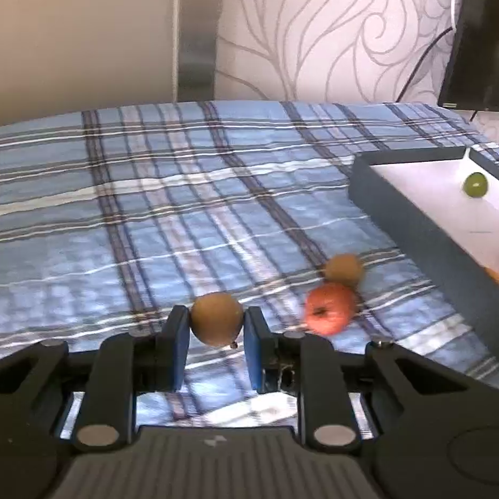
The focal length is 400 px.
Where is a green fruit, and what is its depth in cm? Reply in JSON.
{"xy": [475, 185], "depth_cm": 35.3}
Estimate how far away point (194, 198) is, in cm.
33.1
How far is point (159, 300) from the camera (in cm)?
24.1
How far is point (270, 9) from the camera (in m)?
0.54
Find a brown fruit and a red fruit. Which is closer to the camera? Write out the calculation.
Brown fruit: pixel (216, 313), depth: about 14.4 cm
Red fruit: pixel (329, 306), depth: about 21.6 cm
Compare the depths: 14.4 < 21.6
Closer to the camera: brown fruit
